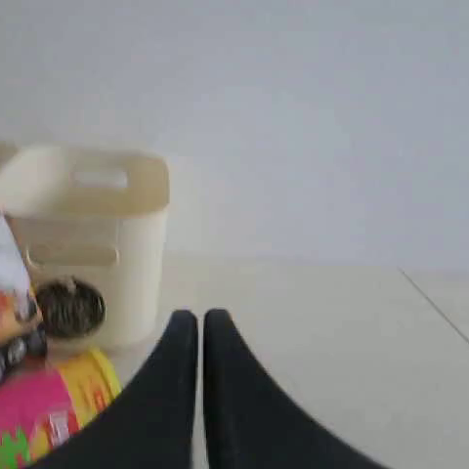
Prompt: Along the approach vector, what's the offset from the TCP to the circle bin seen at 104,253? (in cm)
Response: 30

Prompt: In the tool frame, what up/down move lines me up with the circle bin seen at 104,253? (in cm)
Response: 12 down

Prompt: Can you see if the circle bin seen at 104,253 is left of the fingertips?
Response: yes

